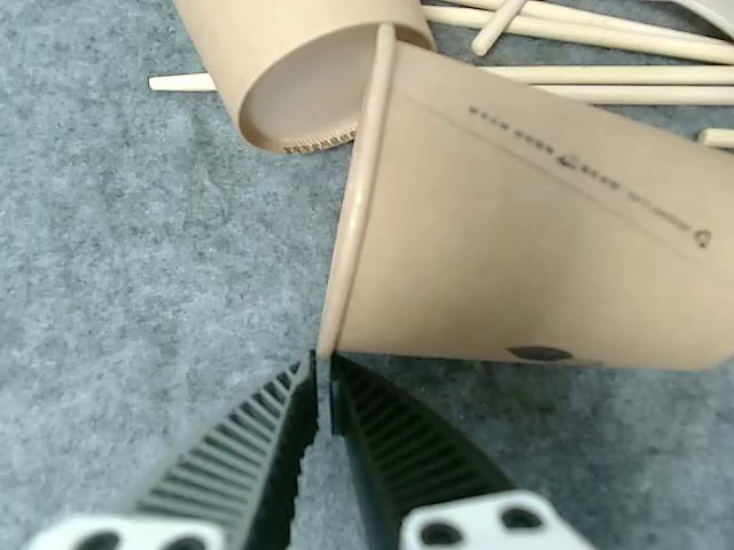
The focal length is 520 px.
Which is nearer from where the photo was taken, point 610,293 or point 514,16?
point 610,293

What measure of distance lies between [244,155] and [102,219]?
4.6 centimetres

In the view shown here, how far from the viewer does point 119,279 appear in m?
0.152

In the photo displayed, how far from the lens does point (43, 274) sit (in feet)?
0.497

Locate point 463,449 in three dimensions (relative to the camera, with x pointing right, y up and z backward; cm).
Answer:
(1.7, -3.1, -9.1)

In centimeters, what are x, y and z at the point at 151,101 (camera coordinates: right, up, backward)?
(-6.7, 5.5, -16.5)

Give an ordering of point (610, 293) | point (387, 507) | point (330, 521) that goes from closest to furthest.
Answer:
point (387, 507) < point (610, 293) < point (330, 521)

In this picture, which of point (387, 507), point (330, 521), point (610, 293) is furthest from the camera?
point (330, 521)

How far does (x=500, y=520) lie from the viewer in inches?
2.84

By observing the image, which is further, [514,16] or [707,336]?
[514,16]

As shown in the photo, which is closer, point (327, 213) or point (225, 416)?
point (225, 416)

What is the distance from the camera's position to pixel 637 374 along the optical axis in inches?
5.96

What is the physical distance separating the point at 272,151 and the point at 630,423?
0.418 feet

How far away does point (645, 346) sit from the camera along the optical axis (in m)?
0.108

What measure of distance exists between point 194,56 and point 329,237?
0.075m

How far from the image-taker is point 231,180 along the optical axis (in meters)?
0.160

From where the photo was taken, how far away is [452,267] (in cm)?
9.9

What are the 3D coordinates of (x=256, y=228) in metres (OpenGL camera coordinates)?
(-0.033, 0.014, -0.157)

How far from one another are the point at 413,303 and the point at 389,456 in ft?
0.096

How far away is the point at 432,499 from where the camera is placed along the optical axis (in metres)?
0.082

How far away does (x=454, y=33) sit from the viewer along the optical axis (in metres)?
0.173

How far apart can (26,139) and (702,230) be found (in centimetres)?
18.4

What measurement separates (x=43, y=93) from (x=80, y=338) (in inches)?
3.16
